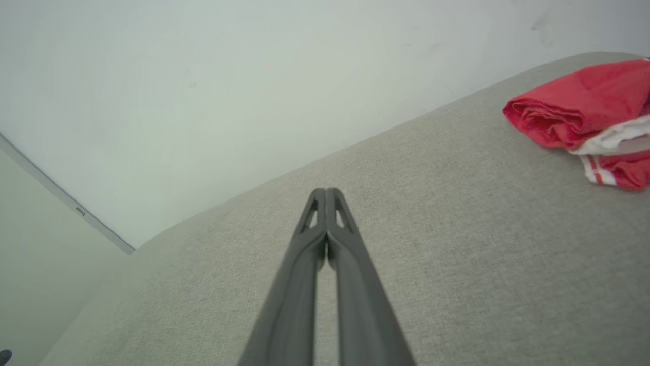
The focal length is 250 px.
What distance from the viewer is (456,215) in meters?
0.228

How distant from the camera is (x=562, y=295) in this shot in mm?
151

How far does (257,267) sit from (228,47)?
50.8 cm

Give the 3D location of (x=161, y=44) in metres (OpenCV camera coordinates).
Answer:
(-0.389, -0.330, 0.578)

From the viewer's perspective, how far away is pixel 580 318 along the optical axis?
139 millimetres

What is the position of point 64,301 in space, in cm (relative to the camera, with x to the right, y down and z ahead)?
(-87.4, 39.9, 79.3)

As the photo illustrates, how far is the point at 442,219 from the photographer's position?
0.757 ft

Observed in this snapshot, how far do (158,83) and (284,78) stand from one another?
13.26 inches

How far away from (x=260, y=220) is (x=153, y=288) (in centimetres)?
20.9

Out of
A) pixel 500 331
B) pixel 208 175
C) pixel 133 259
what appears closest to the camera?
pixel 500 331

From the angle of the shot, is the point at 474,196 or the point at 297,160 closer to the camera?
the point at 474,196

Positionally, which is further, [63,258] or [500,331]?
[63,258]

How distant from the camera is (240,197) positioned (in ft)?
1.816

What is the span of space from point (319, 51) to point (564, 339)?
0.581 meters

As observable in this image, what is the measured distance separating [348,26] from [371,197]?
40.3cm

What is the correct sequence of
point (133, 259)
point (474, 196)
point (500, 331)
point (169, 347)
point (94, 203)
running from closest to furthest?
1. point (500, 331)
2. point (474, 196)
3. point (169, 347)
4. point (133, 259)
5. point (94, 203)

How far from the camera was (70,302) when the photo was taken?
2.641ft

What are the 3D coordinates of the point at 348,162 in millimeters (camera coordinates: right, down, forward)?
(38, -34, 413)

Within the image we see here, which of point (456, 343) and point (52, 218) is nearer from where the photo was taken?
point (456, 343)

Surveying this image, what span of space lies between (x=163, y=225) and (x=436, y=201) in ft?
3.253

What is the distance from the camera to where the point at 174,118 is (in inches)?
26.73

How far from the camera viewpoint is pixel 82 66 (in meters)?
0.628

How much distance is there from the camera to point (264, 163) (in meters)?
0.721
